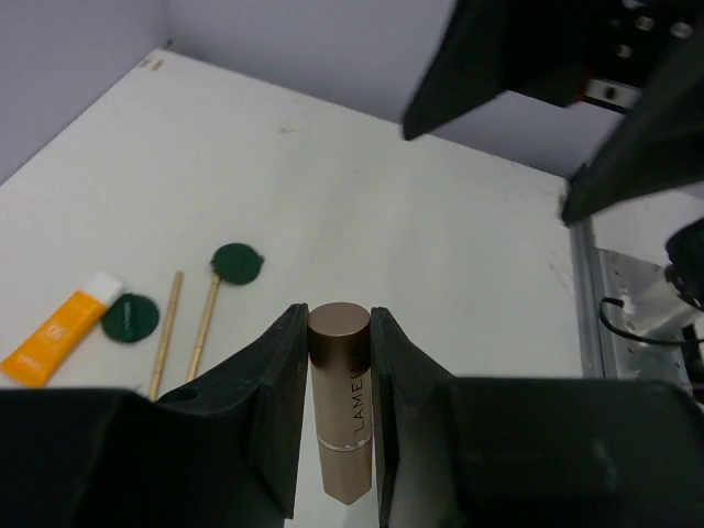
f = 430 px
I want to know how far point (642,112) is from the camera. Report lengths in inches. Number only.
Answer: 5.5
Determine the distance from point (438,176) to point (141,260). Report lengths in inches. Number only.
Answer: 16.5
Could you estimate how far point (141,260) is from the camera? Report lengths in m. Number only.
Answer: 0.467
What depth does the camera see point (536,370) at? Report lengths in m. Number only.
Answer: 0.480
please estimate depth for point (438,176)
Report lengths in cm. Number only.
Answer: 64.4
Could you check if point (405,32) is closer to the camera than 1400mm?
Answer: Yes
